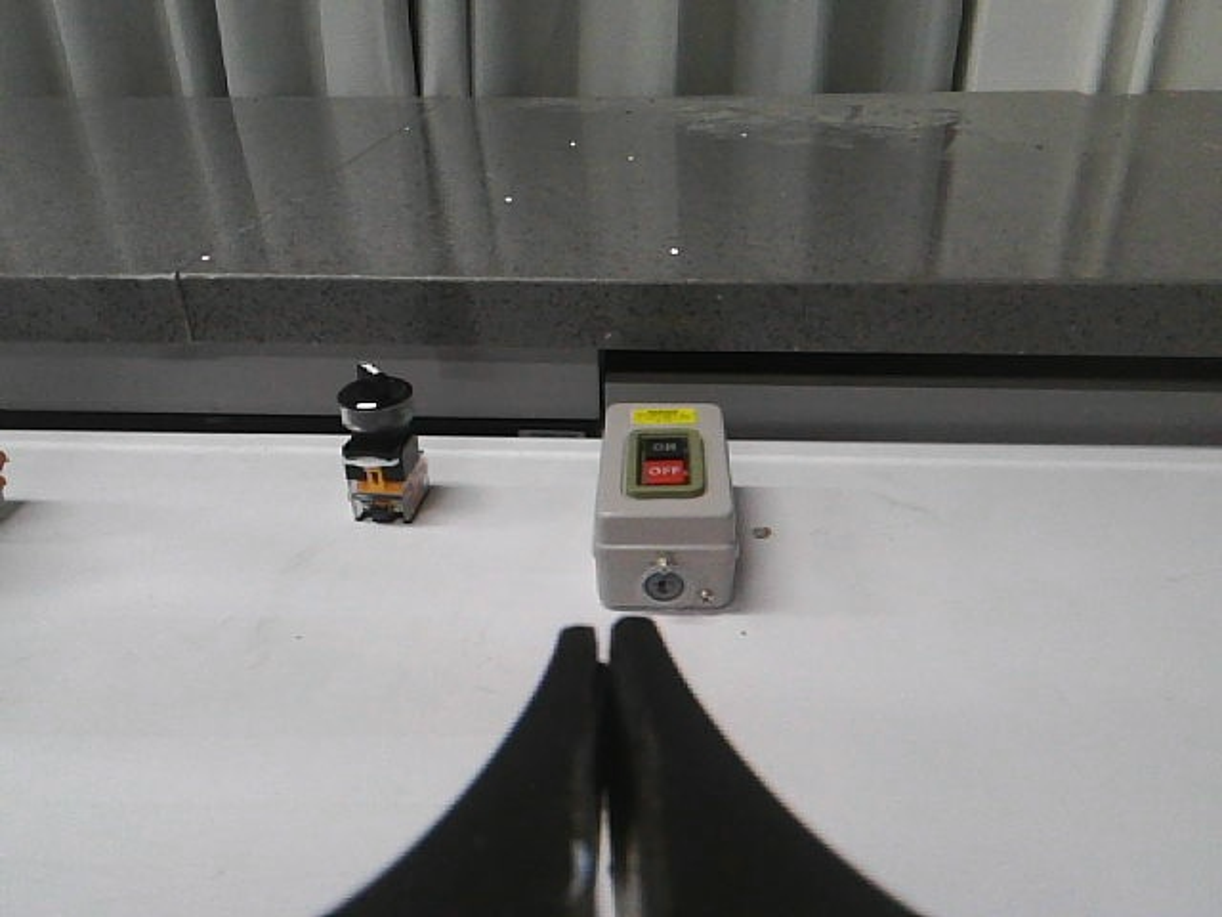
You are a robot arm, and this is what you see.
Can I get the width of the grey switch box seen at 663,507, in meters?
0.055 m
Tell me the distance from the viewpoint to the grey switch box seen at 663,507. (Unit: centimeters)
37.3 cm
